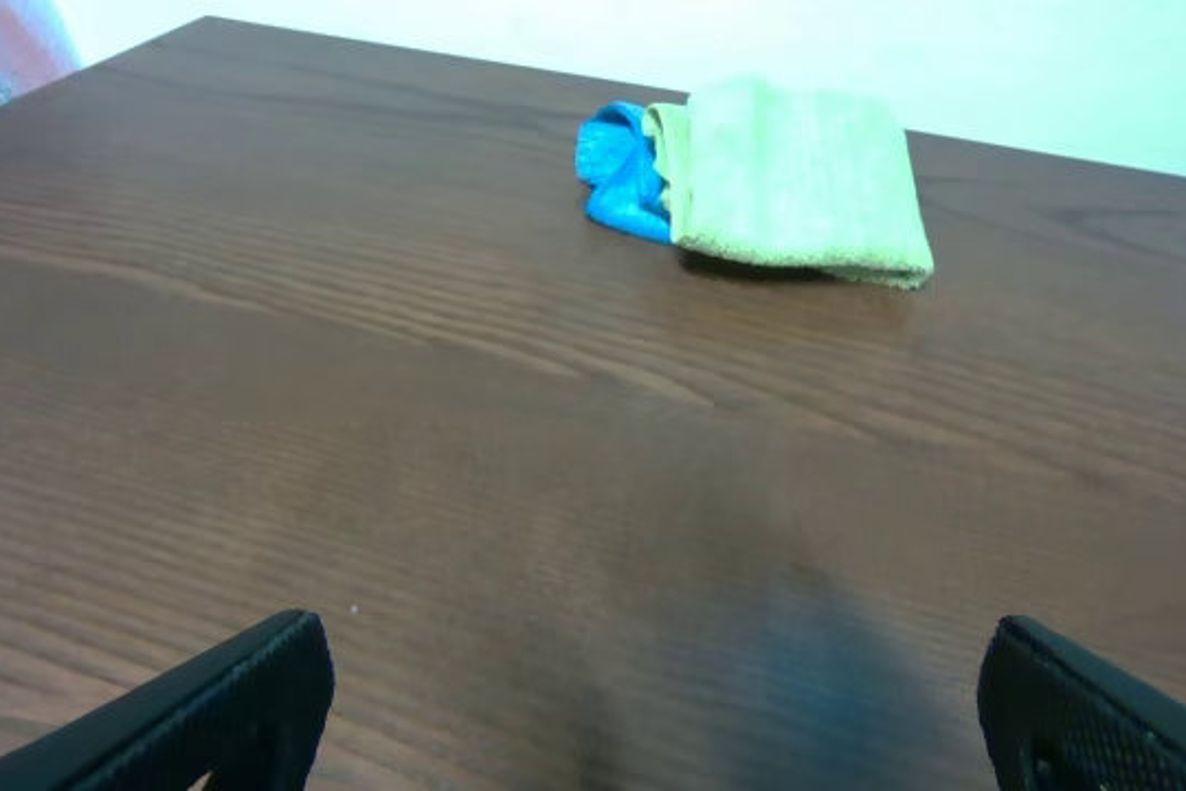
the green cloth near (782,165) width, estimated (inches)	5.6
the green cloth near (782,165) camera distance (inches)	15.0
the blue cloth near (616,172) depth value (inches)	16.7
